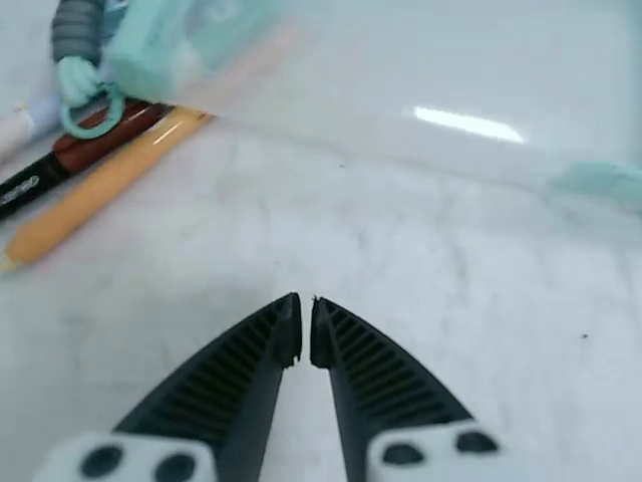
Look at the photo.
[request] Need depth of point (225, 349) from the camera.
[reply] 107 mm
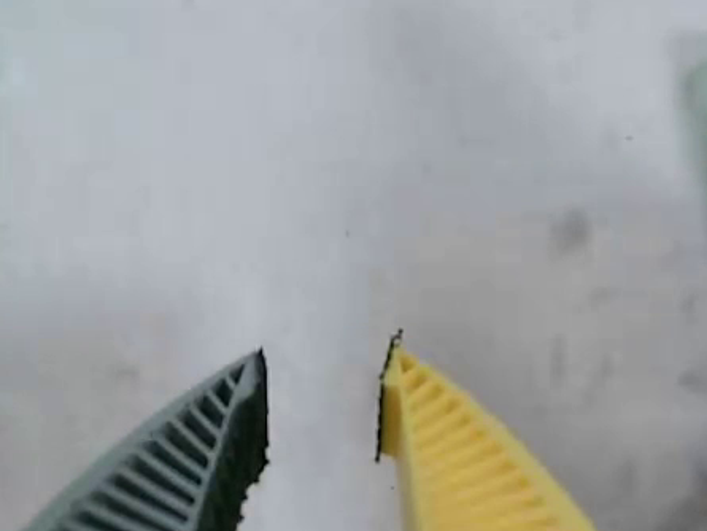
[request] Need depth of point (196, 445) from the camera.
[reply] 102 mm
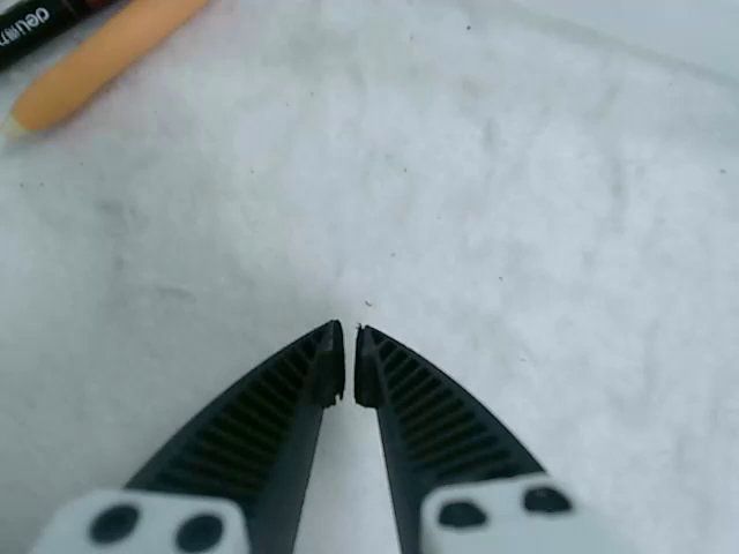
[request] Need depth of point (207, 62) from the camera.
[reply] 179 mm
